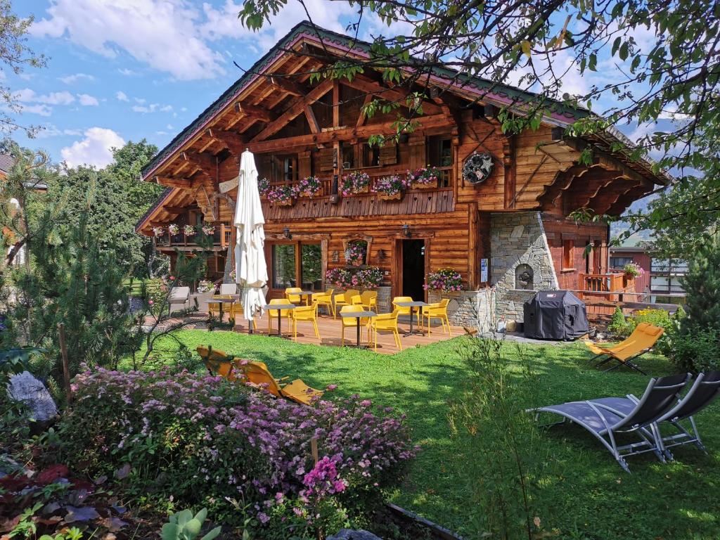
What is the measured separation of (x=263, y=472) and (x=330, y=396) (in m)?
2.86

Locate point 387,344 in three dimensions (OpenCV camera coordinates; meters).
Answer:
(0.57, 1.55, 9.79)

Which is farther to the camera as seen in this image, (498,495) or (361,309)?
(361,309)

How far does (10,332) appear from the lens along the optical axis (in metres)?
3.92

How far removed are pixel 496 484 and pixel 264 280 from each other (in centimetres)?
876

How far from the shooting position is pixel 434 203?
12.3 metres

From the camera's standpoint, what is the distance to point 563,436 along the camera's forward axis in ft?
15.6

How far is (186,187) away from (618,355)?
48.2 ft

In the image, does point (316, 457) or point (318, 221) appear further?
point (318, 221)

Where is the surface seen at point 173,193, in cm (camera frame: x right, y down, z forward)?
(-769, -317, 1930)

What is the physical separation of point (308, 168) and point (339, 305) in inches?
177

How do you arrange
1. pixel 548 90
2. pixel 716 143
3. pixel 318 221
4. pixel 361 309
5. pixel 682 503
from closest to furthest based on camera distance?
1. pixel 682 503
2. pixel 548 90
3. pixel 716 143
4. pixel 361 309
5. pixel 318 221

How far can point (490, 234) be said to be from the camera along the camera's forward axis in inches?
483

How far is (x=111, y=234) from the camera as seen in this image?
24.7 meters

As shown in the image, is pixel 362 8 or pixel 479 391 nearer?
pixel 479 391

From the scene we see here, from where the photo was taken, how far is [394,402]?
5.90 metres

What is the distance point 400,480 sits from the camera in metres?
3.29

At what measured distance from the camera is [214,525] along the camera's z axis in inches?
110

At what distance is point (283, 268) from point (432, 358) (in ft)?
28.3

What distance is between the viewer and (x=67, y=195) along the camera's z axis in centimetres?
487

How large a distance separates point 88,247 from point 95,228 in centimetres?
140

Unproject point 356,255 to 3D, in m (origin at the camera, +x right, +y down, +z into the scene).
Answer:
(-0.09, -0.42, 13.68)

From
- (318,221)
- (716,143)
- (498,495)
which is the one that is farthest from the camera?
(318,221)
